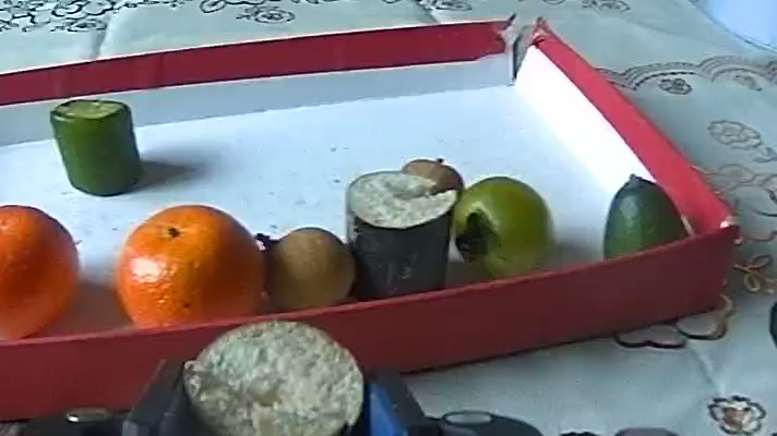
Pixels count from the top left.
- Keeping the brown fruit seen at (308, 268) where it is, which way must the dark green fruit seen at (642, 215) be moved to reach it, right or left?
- left
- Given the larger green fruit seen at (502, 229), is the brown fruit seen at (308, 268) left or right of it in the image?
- left
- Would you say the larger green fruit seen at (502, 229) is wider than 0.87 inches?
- yep
